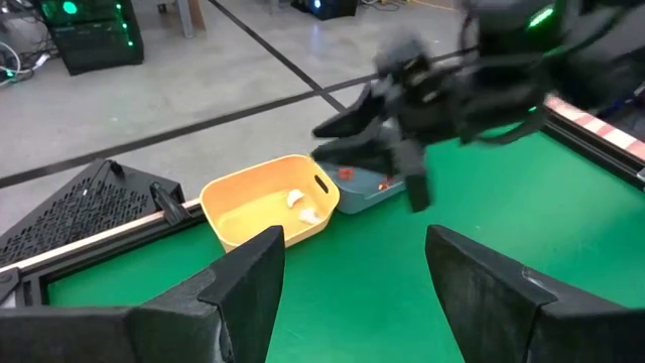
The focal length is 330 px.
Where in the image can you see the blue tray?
[365, 190]

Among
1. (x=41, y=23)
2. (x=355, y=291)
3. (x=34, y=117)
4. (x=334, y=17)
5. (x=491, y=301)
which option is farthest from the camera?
(x=334, y=17)

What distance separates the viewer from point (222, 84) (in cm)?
217.1

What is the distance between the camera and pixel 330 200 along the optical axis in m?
0.419

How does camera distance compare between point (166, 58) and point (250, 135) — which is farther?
point (166, 58)

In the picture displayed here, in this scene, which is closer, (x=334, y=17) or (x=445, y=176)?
(x=445, y=176)

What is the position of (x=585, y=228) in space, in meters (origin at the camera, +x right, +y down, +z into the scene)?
(0.399, 0.068, 0.498)

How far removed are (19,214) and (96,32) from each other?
51.13 inches

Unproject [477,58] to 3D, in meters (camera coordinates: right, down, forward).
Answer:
(0.125, -0.103, 0.268)

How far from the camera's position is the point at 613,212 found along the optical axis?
53.1 cm

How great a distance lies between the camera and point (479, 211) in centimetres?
49.9

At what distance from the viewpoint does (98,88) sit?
6.576ft

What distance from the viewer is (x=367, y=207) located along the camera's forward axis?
464 mm

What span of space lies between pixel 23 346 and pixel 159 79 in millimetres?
2467

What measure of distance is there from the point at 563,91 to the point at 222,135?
1.726 metres

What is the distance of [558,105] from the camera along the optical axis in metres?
0.743

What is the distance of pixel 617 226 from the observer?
508 millimetres

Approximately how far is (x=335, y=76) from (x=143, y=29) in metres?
1.607
